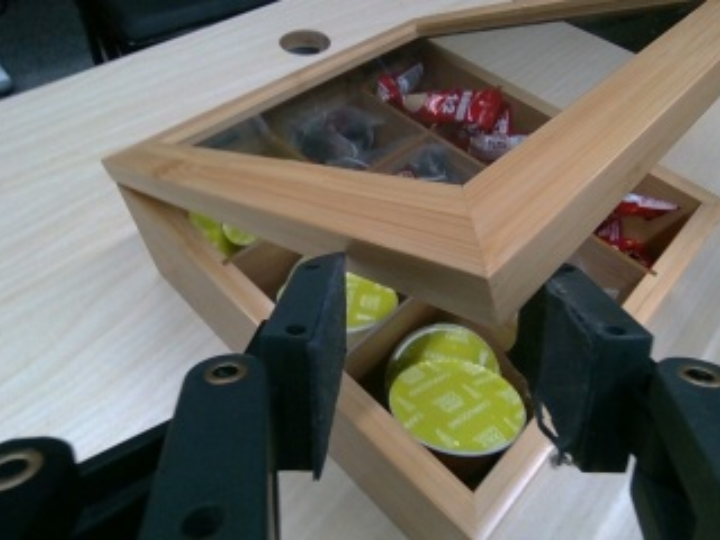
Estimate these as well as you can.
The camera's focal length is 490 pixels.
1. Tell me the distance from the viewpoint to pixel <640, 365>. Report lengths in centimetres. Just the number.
6.8
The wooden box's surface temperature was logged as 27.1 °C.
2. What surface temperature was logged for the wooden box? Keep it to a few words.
27.1 °C
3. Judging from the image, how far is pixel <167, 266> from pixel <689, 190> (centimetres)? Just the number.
29.0
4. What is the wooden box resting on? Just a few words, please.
A pale wood-grain table
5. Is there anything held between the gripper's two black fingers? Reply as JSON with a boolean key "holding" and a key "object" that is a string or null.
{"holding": false, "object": null}
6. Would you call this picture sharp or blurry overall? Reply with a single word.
Blurry
